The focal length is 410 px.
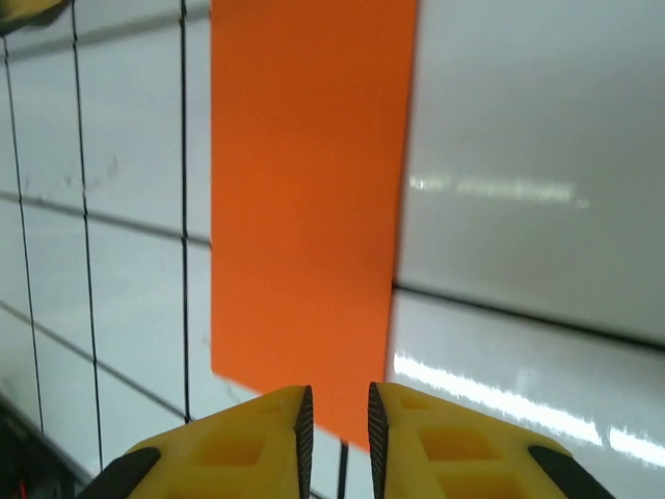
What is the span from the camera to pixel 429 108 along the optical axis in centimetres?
12.5

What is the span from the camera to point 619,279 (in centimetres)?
10.4

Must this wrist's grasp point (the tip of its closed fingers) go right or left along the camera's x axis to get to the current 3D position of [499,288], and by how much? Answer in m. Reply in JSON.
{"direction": "right", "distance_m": 0.047}

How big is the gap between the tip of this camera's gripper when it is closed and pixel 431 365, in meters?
0.05

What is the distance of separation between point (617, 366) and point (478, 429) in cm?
6.3

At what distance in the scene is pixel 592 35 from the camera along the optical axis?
3.94 inches

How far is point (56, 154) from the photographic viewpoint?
10.53 inches

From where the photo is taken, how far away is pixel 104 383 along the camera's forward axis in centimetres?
27.4

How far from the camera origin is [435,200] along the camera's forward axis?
0.13 meters

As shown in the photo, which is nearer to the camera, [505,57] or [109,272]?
[505,57]

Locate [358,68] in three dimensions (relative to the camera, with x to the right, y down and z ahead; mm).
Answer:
(9, -62, 137)

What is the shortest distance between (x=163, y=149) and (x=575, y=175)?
0.18m

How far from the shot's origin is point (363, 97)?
0.450ft

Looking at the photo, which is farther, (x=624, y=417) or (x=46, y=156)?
(x=46, y=156)

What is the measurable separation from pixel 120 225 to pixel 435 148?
18.9cm

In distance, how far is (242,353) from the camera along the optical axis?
0.622ft

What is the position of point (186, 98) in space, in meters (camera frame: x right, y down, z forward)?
(-0.067, -0.072, 0.188)

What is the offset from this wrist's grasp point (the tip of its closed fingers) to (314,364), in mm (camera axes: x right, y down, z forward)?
(-9, 10, 73)

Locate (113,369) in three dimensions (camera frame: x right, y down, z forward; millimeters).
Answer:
(-142, 75, 264)

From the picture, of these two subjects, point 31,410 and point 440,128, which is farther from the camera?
point 31,410

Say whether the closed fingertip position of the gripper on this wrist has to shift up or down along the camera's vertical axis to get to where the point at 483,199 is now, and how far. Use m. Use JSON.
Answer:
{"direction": "up", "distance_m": 0.050}

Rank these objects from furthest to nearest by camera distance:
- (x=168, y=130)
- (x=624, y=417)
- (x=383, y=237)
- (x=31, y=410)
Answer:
(x=31, y=410) > (x=168, y=130) > (x=383, y=237) > (x=624, y=417)

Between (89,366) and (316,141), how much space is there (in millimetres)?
241

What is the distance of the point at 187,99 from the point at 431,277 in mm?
137

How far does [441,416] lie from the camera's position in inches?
2.86

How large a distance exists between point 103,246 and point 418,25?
0.22 metres

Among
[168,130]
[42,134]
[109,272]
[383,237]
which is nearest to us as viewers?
[383,237]
